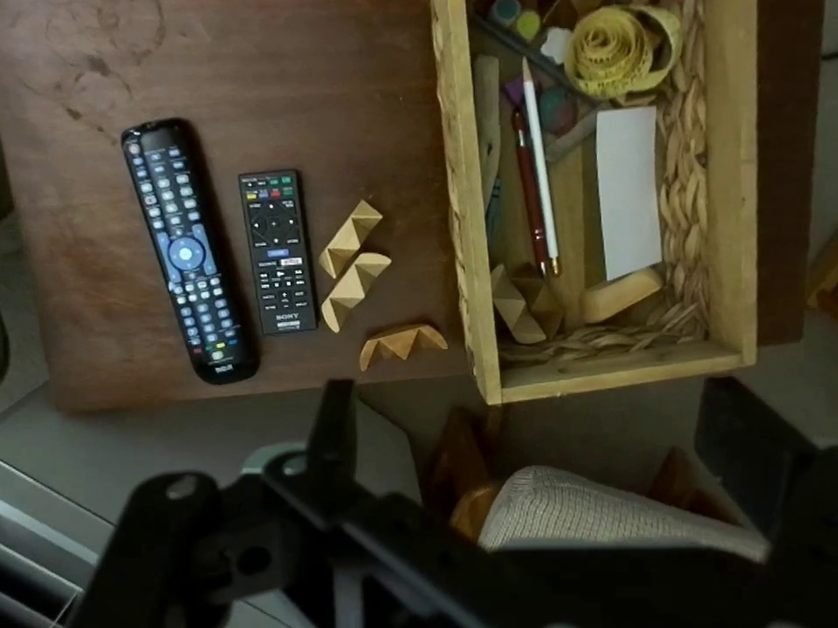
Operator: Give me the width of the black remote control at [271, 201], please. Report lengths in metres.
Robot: 0.045 m
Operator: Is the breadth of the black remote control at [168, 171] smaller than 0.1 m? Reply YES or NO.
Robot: YES
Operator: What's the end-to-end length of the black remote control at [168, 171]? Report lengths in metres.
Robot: 0.212 m
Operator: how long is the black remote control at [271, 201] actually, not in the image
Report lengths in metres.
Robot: 0.128 m
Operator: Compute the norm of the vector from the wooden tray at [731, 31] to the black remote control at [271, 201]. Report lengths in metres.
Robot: 0.342 m
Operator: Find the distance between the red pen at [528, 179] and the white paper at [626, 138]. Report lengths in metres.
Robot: 0.078 m
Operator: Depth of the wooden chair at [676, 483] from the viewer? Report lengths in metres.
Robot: 1.138 m
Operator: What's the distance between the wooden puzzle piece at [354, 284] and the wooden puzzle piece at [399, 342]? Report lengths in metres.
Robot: 0.061 m
